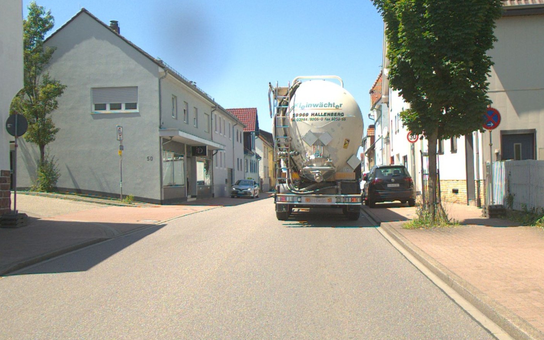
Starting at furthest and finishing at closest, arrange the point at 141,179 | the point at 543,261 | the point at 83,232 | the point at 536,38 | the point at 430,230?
the point at 141,179
the point at 536,38
the point at 83,232
the point at 430,230
the point at 543,261

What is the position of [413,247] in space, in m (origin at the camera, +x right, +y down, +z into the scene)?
(2.55, 1.34, 11.09)

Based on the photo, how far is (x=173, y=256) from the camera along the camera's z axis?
1126cm

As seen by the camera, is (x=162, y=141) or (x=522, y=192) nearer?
(x=522, y=192)

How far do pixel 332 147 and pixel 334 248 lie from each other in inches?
189

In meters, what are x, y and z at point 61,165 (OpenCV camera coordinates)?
(-10.79, -0.24, 32.38)

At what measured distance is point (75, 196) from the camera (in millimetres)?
30015

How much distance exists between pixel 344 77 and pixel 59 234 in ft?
27.4

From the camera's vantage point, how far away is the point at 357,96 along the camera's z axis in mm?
16524

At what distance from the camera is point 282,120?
16270 mm

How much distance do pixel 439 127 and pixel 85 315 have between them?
1072 centimetres

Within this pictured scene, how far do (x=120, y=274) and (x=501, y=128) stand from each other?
50.1 feet

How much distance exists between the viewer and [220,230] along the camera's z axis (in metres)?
15.9

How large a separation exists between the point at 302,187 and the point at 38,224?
772cm

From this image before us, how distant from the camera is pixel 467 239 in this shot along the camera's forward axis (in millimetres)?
11623

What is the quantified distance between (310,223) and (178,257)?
718 cm

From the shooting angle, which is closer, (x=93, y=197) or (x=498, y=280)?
(x=498, y=280)

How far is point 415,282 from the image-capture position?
816 cm

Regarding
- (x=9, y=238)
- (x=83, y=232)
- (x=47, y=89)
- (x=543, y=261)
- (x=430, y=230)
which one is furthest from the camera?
(x=47, y=89)

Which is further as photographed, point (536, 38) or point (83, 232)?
point (536, 38)

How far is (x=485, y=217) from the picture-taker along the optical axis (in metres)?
16.3

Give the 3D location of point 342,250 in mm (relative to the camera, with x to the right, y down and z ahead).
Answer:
(1297, 1405, 11300)

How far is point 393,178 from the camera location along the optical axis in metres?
23.9
